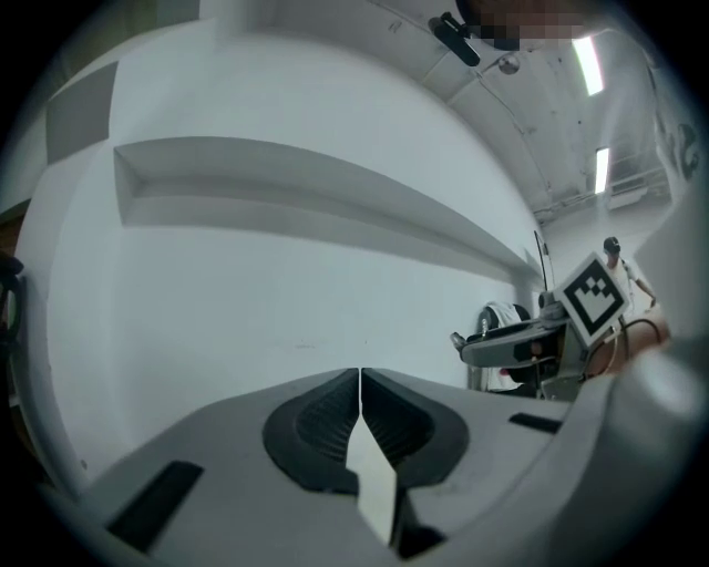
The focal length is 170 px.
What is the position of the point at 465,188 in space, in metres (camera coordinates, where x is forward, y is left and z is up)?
(0.609, -0.489, 0.418)

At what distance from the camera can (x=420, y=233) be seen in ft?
2.19

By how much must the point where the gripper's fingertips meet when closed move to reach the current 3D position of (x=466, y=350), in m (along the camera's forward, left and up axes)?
(0.055, -0.121, -0.026)

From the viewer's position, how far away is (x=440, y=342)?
0.62 metres

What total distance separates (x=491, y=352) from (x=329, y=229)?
47.3 cm

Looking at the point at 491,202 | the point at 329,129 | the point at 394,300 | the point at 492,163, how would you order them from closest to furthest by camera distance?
the point at 329,129 → the point at 394,300 → the point at 491,202 → the point at 492,163

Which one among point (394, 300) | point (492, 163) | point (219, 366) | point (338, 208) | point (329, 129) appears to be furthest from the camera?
point (492, 163)

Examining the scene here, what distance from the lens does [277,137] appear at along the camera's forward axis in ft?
0.93

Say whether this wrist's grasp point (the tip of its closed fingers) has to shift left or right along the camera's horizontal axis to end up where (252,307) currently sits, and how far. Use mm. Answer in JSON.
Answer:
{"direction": "left", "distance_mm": 259}

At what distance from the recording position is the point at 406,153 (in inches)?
17.91

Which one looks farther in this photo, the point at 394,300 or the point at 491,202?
the point at 491,202

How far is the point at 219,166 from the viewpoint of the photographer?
313mm

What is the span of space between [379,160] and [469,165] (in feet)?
2.34

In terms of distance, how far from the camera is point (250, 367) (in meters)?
0.34

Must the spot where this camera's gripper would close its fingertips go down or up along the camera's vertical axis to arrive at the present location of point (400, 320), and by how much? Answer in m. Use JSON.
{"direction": "down", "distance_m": 0.076}

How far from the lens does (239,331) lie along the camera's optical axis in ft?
1.13

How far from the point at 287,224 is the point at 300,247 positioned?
0.08 metres

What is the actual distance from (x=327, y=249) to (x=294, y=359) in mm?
312

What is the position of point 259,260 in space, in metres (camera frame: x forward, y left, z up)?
(0.389, 0.244, 0.055)

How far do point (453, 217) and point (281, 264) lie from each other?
24.84 inches

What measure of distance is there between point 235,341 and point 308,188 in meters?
0.46

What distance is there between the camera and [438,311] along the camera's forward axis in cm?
63.9

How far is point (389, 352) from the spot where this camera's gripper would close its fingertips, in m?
0.45

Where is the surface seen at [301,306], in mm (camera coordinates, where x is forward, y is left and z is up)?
(419, 140, -62)

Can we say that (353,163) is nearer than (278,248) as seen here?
Yes

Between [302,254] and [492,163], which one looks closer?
[302,254]

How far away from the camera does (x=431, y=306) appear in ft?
2.05
